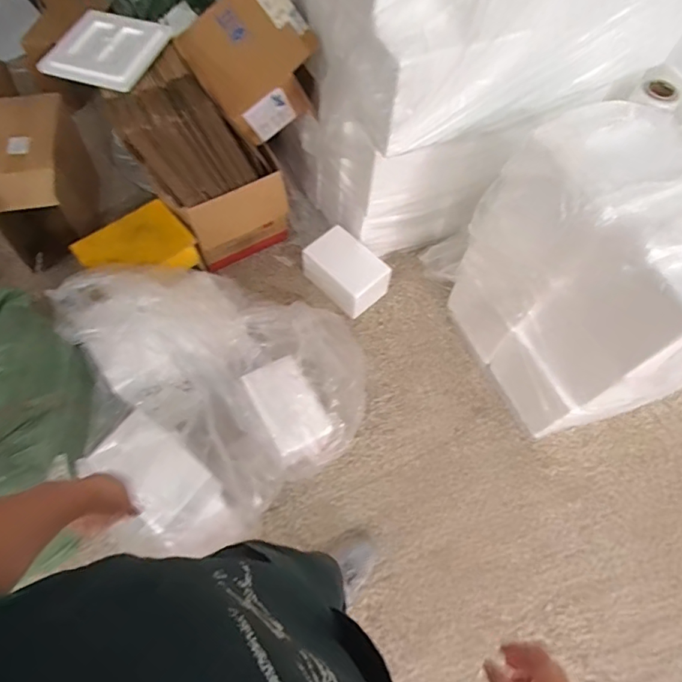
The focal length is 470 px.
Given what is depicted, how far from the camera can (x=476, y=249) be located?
49.10 inches

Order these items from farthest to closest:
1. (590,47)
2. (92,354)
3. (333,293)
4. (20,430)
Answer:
(333,293) > (590,47) > (92,354) > (20,430)

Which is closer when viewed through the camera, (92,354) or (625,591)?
(92,354)

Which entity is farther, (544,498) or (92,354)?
(544,498)

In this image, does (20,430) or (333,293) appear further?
(333,293)

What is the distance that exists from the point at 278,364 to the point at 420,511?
54.6cm

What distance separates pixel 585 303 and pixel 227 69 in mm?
1065

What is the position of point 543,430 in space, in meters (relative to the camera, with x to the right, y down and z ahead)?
(0.556, 0.249, 1.323)

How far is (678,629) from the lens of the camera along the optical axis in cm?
116.4

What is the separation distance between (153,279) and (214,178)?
1.090ft

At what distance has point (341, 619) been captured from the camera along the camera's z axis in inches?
17.03

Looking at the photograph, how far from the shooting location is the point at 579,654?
112.4cm

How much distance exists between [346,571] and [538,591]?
484 mm

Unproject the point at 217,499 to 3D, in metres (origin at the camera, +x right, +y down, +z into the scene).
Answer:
(-0.279, 0.356, 1.042)

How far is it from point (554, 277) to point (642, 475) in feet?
2.216

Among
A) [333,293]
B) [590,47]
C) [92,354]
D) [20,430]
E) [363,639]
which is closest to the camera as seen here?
[363,639]

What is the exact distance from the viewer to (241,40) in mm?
1196

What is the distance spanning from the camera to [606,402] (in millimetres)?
1092

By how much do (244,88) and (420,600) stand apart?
1.386 meters

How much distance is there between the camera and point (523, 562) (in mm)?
1214

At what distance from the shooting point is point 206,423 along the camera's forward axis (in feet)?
3.478

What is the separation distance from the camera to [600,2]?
1066mm

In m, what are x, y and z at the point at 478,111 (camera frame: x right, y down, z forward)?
(0.336, -0.565, 1.169)
